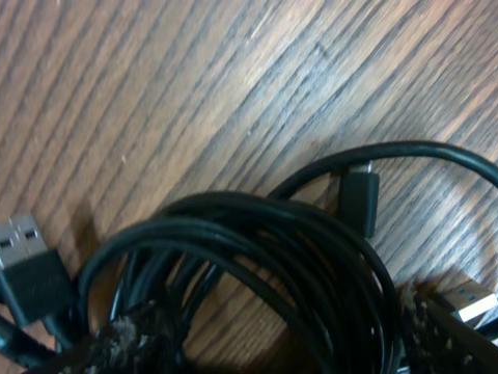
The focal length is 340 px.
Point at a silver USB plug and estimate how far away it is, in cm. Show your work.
Pixel: (15, 240)
Opposite edges: (7, 221), (23, 260)
Span in pixels = √((23 − 7)² + (260 − 221)²) = 42 px
True span ≈ 1.2 cm
Distance = focal length × true span / span in pixels = 340 × 1.2 / 42 = 9.7 cm
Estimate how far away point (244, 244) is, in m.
0.104
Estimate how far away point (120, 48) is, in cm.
11.9
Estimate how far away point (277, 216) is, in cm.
10.3
